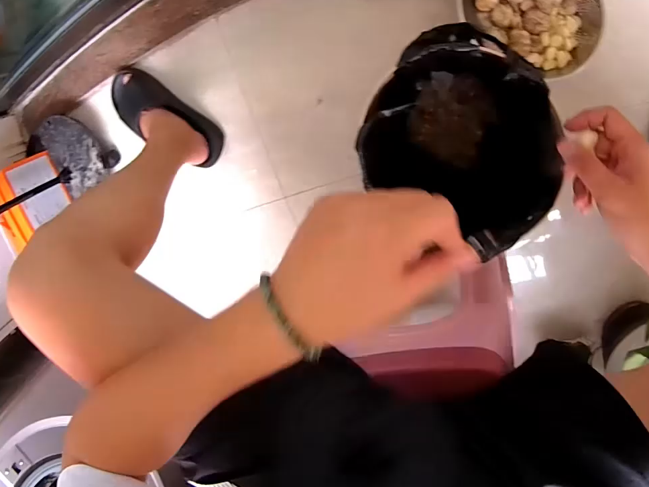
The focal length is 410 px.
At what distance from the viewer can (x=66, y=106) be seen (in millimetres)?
767

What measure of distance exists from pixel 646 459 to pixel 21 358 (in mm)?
941

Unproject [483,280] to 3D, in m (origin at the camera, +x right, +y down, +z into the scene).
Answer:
(0.248, 0.059, 0.612)

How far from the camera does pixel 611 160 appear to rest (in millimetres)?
272

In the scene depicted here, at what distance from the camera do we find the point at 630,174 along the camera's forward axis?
0.24 metres

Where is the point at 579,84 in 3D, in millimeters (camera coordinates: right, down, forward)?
(388, -248, 511)

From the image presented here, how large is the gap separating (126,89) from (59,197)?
0.943 feet

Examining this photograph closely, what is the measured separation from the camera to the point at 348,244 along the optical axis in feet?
0.71

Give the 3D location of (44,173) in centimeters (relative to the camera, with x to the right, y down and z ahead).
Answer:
(-61.3, -15.4, 73.7)

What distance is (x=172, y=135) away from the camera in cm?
66.7

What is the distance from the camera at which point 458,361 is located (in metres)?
0.50

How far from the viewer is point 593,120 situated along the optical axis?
0.27 m

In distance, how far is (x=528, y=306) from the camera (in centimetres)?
71.6

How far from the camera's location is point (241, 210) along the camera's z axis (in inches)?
29.91
